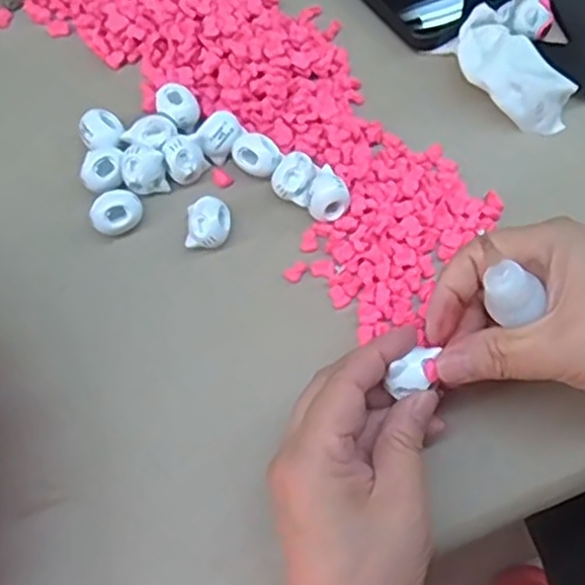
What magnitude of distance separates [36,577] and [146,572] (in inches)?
1.80

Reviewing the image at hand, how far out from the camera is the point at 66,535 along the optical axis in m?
0.323

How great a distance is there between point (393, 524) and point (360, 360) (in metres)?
0.064

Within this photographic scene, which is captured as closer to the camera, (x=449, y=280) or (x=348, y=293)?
(x=449, y=280)

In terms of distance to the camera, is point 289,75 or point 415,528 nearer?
point 415,528

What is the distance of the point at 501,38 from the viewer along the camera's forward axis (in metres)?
0.389

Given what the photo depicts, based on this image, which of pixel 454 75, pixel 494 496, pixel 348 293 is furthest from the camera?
pixel 454 75

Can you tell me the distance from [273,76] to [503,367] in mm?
217

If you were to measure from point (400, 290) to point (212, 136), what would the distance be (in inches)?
5.13

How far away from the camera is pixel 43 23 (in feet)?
1.460

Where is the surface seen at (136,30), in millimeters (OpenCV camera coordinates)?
(-89, -150, 422)

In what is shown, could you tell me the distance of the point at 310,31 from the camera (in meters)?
0.424

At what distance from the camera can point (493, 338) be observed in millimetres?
280

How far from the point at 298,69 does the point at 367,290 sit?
0.141 meters

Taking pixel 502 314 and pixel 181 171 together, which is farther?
pixel 181 171

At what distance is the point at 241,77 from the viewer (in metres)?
0.403

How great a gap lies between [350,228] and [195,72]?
0.426 ft

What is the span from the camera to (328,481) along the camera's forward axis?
0.851 feet

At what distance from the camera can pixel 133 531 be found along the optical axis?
326mm

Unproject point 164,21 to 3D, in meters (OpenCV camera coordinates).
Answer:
(-0.072, -0.153, 0.416)

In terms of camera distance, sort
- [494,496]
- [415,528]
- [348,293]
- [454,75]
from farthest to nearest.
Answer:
[454,75], [348,293], [494,496], [415,528]

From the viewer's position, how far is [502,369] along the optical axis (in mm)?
278

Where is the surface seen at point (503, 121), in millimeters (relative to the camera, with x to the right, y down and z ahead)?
(119, -96, 393)
